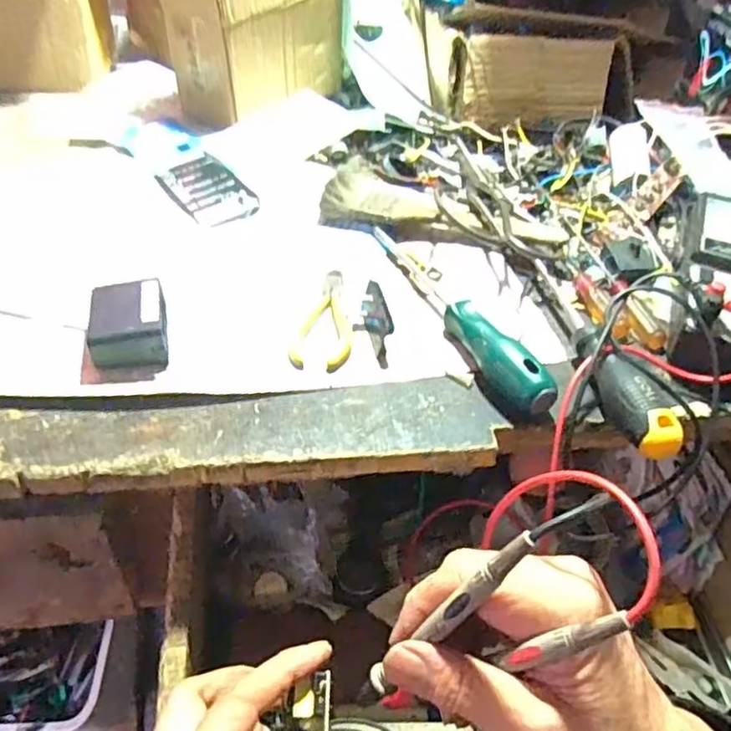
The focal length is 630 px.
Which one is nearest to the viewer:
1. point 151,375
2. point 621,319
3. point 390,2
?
point 151,375

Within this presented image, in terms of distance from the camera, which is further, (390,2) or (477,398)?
(390,2)

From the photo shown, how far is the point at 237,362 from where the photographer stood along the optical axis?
37.9 centimetres

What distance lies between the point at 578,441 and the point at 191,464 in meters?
0.305

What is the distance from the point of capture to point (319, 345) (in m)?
0.391

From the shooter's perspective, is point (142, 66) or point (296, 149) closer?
point (296, 149)

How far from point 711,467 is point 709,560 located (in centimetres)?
7.2

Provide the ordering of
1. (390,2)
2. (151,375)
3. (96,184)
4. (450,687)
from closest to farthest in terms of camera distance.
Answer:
(450,687) → (151,375) → (96,184) → (390,2)

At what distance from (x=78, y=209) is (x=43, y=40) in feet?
0.780

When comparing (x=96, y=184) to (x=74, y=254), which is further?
(x=96, y=184)

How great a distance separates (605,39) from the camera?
0.574 meters

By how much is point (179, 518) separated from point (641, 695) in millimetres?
273

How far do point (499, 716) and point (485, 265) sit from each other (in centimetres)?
31.5

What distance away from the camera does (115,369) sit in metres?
0.366

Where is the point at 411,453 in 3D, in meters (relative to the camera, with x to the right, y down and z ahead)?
(0.025, 0.048, 0.342)

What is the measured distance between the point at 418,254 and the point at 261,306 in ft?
0.441

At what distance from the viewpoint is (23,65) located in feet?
2.053

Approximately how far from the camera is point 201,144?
55.8cm

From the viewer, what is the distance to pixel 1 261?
1.430 feet

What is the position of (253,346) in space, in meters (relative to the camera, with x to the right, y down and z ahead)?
(-0.069, -0.012, 0.390)

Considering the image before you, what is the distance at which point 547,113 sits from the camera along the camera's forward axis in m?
0.591

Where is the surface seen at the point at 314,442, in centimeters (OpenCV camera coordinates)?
(-2.7, 4.1, 33.9)

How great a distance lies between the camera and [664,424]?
0.332m
